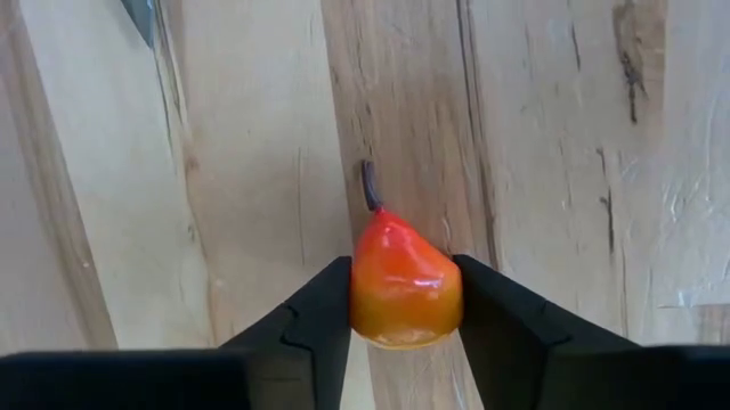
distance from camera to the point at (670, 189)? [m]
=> 0.098 metres
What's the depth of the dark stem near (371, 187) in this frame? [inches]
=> 4.2 inches
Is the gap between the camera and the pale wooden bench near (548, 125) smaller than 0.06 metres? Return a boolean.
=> false
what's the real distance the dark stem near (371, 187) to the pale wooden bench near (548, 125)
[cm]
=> 5.0 centimetres
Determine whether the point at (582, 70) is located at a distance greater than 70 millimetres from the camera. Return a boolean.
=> true
